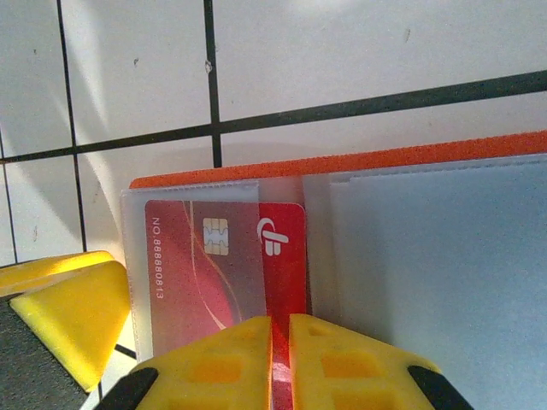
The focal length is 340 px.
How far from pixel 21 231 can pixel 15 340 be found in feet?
0.557

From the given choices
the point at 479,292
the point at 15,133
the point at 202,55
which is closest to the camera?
the point at 479,292

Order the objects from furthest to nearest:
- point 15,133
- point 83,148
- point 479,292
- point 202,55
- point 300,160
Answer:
point 15,133 → point 83,148 → point 202,55 → point 300,160 → point 479,292

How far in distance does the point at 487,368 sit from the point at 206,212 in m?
0.077

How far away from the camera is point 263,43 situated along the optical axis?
100mm

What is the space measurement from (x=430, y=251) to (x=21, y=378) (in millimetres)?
108

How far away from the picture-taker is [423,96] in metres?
0.077

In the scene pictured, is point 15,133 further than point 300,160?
Yes

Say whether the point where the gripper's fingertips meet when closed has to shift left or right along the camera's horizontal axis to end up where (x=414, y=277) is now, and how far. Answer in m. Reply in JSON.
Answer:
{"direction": "right", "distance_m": 0.029}

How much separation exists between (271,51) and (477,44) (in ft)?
0.175

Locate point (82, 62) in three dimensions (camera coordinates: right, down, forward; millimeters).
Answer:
(-90, -69, 158)

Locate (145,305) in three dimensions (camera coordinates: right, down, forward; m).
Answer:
(-0.044, 0.033, 0.116)

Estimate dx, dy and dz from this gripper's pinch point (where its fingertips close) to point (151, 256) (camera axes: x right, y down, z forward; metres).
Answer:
(-0.042, -0.019, 0.018)

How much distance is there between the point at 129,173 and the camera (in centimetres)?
14.6

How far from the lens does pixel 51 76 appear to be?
17.6 cm

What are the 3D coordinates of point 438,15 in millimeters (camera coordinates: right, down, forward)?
(37, -43, 74)

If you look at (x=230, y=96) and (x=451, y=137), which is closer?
(x=451, y=137)

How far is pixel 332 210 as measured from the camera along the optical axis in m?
0.083

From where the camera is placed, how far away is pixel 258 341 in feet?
0.244

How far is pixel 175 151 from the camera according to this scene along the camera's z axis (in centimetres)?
12.8

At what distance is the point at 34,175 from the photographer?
0.665ft

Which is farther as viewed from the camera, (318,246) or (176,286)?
(176,286)

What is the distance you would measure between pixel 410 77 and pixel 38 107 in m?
0.201

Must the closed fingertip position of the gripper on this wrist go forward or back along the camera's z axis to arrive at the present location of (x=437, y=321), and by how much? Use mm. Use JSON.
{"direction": "back", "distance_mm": 21}

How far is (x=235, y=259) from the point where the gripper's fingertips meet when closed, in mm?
24

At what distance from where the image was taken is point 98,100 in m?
0.154

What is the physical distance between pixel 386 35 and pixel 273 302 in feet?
0.242
